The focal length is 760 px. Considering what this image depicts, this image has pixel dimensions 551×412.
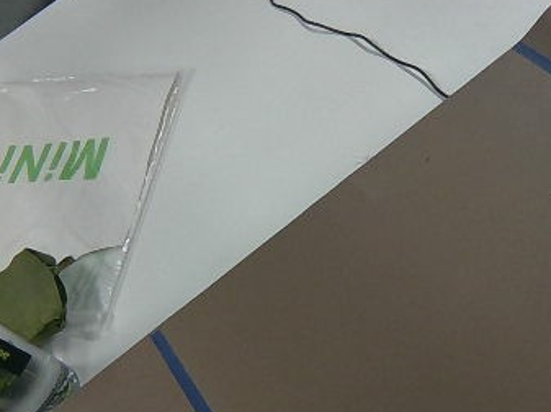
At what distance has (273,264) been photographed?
0.628 meters

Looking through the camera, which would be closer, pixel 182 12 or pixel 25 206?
pixel 25 206

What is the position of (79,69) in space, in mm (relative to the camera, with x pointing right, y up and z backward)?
(-255, 178, -1052)

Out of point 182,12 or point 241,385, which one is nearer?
point 241,385

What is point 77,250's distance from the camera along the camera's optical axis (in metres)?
0.861

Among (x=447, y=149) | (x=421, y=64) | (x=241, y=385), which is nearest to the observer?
(x=241, y=385)

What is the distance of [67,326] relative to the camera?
803 mm

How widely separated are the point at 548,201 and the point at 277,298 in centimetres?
22.5

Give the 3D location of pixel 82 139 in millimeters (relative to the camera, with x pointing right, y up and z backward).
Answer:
(-232, 79, -965)

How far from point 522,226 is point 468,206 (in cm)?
4.7

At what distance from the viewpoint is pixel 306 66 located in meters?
0.904

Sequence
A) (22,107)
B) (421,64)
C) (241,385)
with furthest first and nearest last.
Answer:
(22,107) → (421,64) → (241,385)

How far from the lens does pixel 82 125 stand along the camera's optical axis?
98.2 cm

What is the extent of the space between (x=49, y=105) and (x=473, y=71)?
54.5 centimetres

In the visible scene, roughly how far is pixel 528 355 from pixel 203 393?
0.246 m

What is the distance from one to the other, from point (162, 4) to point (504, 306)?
2.344 ft

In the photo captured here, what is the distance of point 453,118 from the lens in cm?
64.3

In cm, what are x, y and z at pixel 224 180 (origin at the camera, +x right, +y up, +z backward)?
(-5.4, 2.7, -84.6)

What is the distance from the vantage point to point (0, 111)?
105.7cm

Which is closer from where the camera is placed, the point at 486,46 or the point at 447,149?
the point at 447,149

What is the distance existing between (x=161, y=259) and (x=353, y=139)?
0.783 ft

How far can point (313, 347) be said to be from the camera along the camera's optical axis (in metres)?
0.570

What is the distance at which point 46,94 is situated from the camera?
1.042 metres
